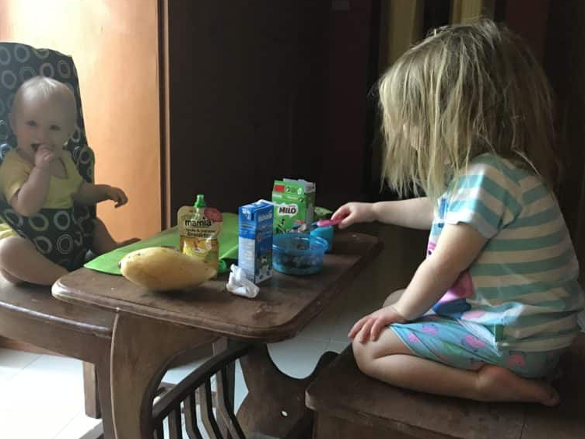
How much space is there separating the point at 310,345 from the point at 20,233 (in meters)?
1.20

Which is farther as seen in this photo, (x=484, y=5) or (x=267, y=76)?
(x=484, y=5)

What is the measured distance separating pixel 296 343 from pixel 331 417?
136cm

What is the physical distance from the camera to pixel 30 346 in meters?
2.26

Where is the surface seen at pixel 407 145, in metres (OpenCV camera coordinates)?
(0.20, -0.13, 1.17)

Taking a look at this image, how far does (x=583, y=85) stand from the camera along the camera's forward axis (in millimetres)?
3282

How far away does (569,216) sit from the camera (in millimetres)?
3465

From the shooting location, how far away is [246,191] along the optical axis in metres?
2.85

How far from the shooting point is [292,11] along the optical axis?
3472 mm

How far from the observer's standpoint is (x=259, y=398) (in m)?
1.74

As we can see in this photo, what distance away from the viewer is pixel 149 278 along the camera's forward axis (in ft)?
3.49

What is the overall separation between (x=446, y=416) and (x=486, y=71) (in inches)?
21.5

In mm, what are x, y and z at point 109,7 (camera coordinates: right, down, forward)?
(-570, -659, 2014)

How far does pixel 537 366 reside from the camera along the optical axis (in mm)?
1075

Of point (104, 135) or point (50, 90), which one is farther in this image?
point (104, 135)

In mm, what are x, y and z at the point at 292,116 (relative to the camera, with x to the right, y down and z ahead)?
(2, -564, 3590)

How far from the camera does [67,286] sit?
1.11 metres

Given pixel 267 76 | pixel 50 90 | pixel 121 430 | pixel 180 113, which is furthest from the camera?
pixel 267 76

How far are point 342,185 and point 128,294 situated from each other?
12.7 ft

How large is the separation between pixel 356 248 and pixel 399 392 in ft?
1.26

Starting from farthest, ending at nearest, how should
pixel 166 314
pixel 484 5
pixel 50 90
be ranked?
pixel 484 5 → pixel 50 90 → pixel 166 314

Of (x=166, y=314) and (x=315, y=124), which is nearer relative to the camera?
(x=166, y=314)

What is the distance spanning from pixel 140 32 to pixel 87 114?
1.10 ft
